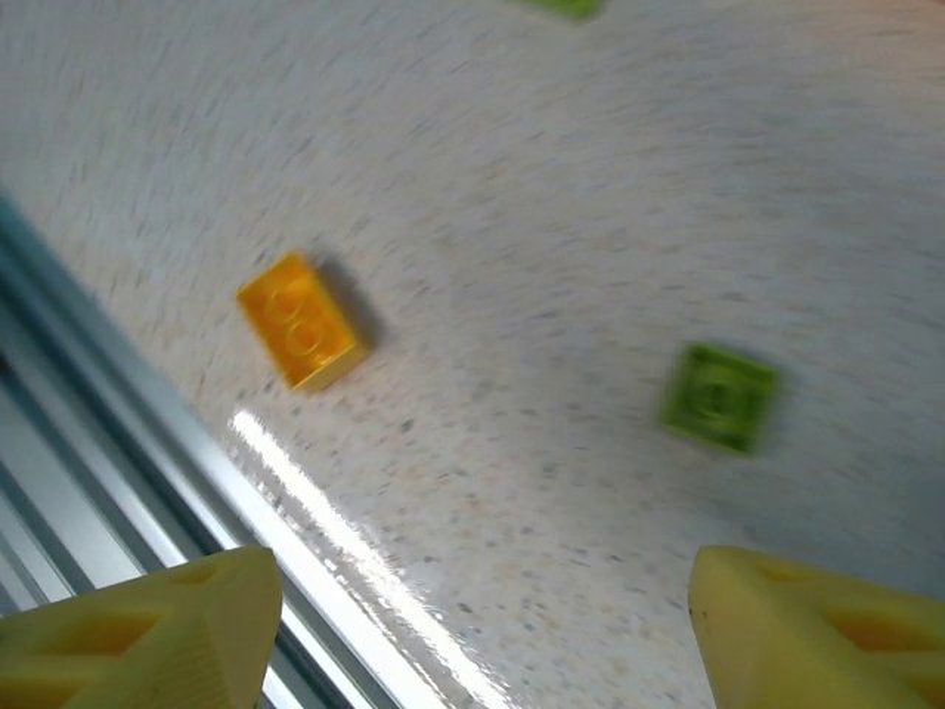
If I flick the loose green brick at (719, 396) sideways toward whichever left-or-right border of the image is closest, does it go left or right?
right
Which answer, right or left, is the mistaken side of the gripper where the loose green brick at (719, 396) sits in the camera view?
left
Does the loose orange brick at (303, 318) fall inside the right half of the frame?
no
Turn this photo upside down. Is the loose orange brick at (303, 318) then to the left or right of the gripper?
right
